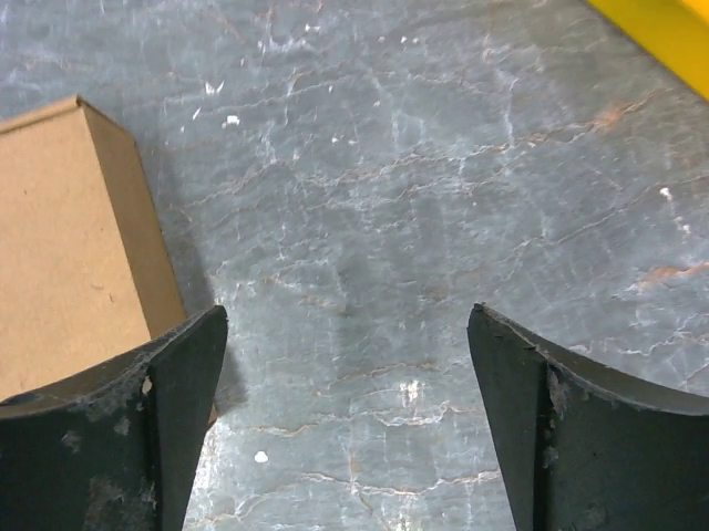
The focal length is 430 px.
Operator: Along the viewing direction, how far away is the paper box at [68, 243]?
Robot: 209 mm
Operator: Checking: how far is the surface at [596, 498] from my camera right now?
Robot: 75 mm
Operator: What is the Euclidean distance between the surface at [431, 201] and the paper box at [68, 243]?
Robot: 195 mm
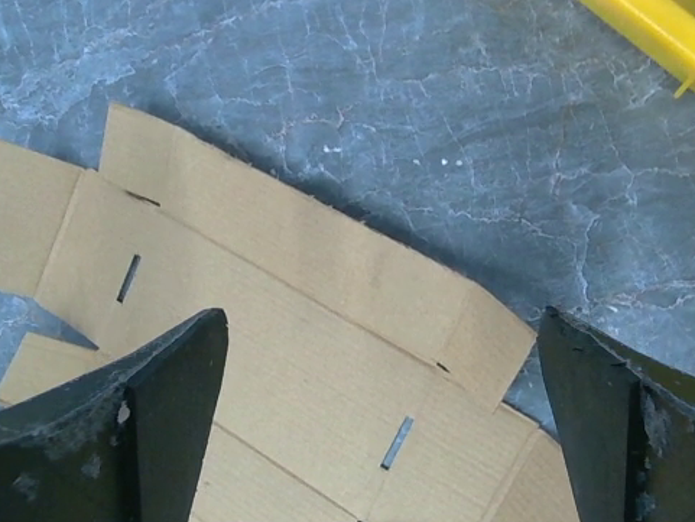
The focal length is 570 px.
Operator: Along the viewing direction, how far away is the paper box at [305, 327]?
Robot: 294 mm
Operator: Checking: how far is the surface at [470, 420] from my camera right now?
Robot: 267 mm
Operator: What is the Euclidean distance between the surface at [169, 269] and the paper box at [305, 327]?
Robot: 86 mm
